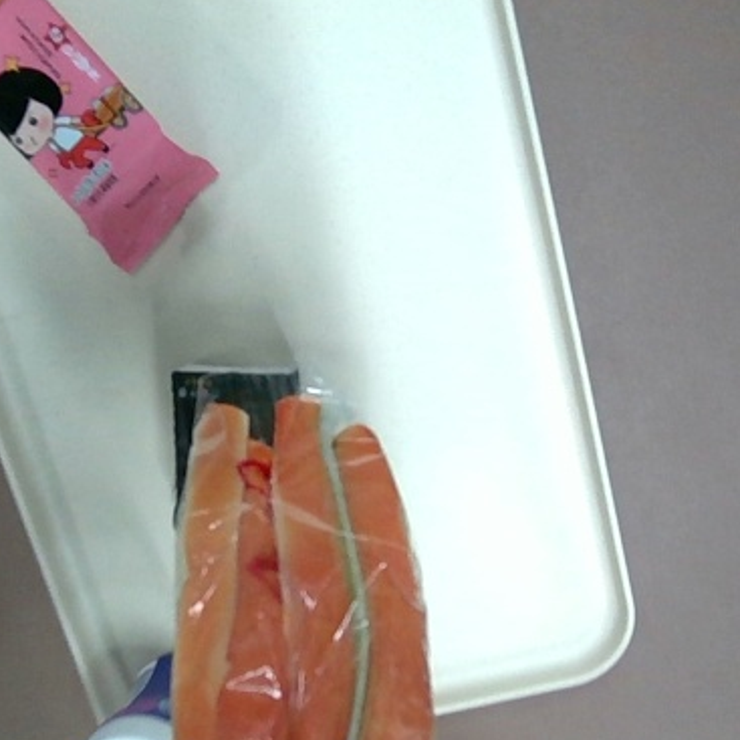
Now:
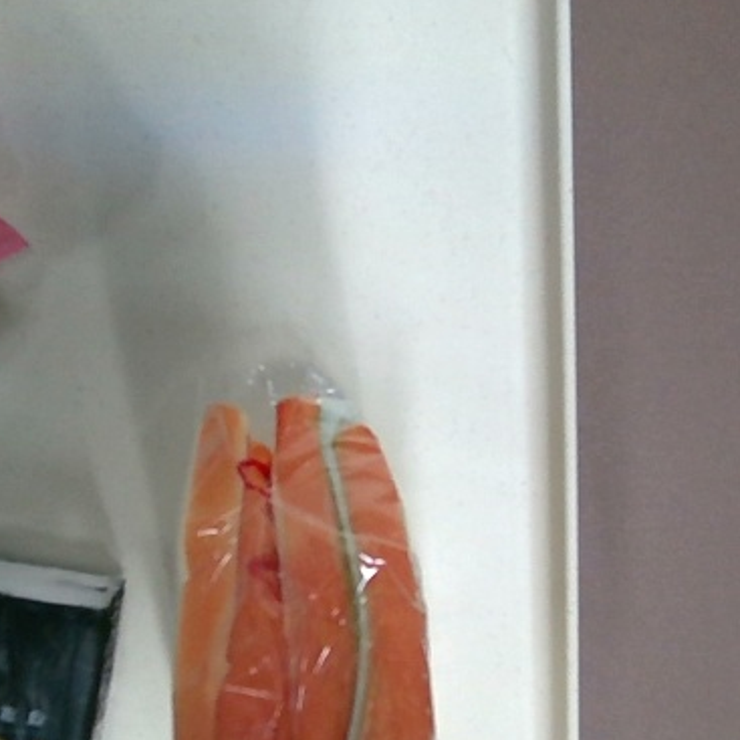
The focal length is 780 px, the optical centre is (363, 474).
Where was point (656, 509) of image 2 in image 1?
[632, 273]
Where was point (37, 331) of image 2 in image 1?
[229, 228]
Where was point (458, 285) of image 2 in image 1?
[472, 149]
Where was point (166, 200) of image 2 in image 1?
[290, 135]
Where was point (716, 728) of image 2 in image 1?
[709, 424]
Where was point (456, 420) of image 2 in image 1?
[486, 236]
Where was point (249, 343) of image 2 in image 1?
[350, 211]
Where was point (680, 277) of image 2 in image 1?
[617, 114]
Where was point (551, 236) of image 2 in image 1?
[525, 106]
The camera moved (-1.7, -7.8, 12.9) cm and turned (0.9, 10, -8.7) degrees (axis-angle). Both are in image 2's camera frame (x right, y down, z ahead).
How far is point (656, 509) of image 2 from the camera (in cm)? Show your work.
In image 1: (632, 273)
Lens distortion: small
Without the rotation = (632, 273) rotated by (-0.9, -10, 8.7) degrees = (511, 326)
Disparity in y = 326 − 509 = -183 px
Pixels from centre = 326 − 474 = -148 px
Depth = (focal length × move down − pixels from centre × move ahead) ÷ disparity = (780 × (-7.8) − (-148) × 12.9) ÷ (-183) = (-6084 − (-1909.2)) ÷ (-183) = -4174.8 ÷ (-183) = 22.8 cm
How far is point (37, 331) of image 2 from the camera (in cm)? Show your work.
In image 1: (229, 228)
Lens distortion: small
Without the rotation = (229, 228) rotated by (-0.9, -10, 8.7) degrees = (125, 203)
Disparity in y = 203 − 331 = -128 px
Pixels from centre = 203 − 474 = -271 px
Depth = (focal length × move down − pixels from centre × move ahead) ÷ disparity = (780 × (-7.8) − (-271) × 12.9) ÷ (-128) = (-6084 − (-3495.9)) ÷ (-128) = -2588.1 ÷ (-128) = 20.2 cm
